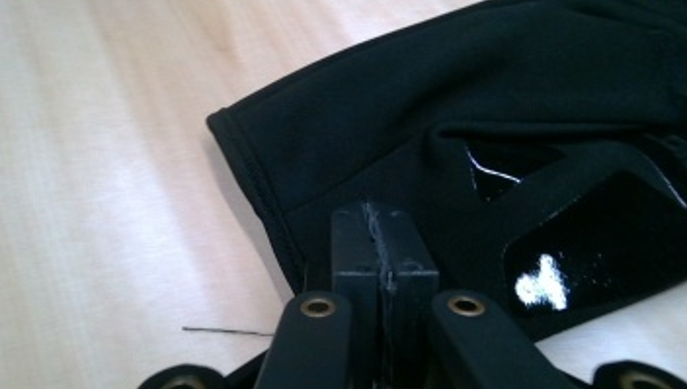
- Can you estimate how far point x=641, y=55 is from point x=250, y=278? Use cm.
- My estimate is 14.0 centimeters.
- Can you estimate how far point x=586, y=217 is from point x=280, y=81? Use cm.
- My estimate is 9.6 centimeters.
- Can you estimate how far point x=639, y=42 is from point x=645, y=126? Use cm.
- My estimate is 3.6 centimeters.
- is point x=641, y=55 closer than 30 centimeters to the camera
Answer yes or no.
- Yes
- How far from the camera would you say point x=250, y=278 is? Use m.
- Close to 0.115 meters.
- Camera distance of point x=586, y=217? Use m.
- Roughly 0.104 meters.
